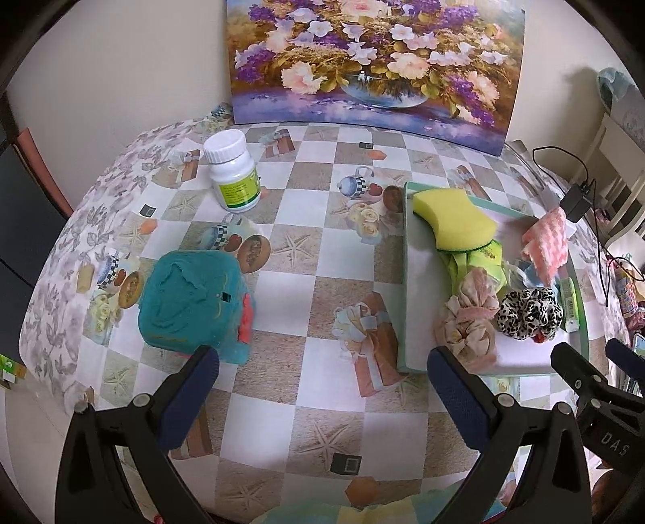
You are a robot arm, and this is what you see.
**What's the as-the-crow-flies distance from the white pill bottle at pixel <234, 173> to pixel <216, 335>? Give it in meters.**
Approx. 0.191 m

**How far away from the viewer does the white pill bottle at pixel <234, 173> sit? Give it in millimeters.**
Approx. 253 mm

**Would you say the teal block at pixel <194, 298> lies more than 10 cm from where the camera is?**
Yes

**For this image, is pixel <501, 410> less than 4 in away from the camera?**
Yes

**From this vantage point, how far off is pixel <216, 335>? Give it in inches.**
Approx. 5.8 in

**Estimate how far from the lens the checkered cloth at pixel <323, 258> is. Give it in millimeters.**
Approx. 273 mm

